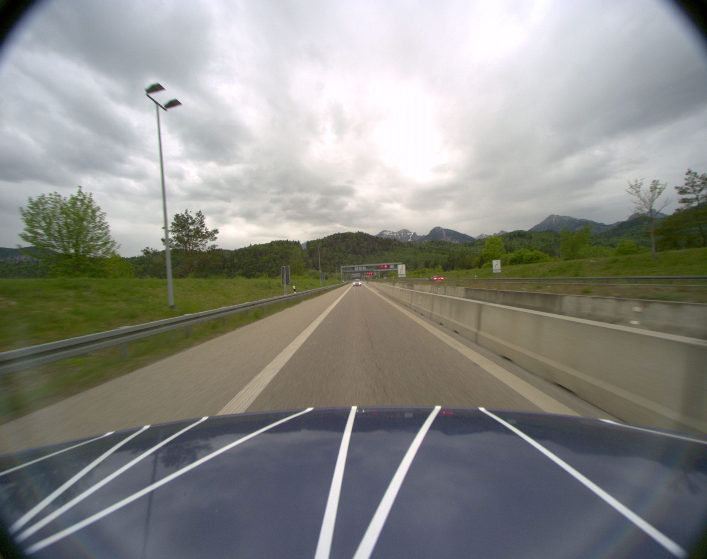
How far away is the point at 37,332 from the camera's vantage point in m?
7.02

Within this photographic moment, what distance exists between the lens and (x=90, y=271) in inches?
649

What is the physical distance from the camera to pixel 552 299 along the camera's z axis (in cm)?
834

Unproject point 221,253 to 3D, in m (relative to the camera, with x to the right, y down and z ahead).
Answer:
(-14.95, -3.27, 27.91)

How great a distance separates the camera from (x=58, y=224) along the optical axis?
53.7 feet

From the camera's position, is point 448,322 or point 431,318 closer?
point 448,322

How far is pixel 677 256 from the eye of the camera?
21.9 meters

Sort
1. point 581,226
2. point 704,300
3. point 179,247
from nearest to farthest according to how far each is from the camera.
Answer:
point 704,300 → point 179,247 → point 581,226

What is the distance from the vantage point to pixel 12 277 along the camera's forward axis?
1075cm

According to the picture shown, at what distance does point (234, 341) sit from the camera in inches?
285

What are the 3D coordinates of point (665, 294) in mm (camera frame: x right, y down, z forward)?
(8063, 307, 6437)

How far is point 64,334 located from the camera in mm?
7411

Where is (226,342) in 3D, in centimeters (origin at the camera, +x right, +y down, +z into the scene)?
(-371, 173, 718)

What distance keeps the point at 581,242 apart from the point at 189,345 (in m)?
49.1

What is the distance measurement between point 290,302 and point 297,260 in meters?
63.1

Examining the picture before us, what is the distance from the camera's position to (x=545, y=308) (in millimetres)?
8633

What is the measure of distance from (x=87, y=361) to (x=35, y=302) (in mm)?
8740

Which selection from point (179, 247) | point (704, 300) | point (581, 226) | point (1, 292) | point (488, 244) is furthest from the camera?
point (488, 244)

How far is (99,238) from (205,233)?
8487mm

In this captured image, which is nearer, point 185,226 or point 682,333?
point 682,333

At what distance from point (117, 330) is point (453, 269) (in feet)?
255

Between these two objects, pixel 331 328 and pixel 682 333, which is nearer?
pixel 682 333

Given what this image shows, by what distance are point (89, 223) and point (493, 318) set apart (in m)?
24.1
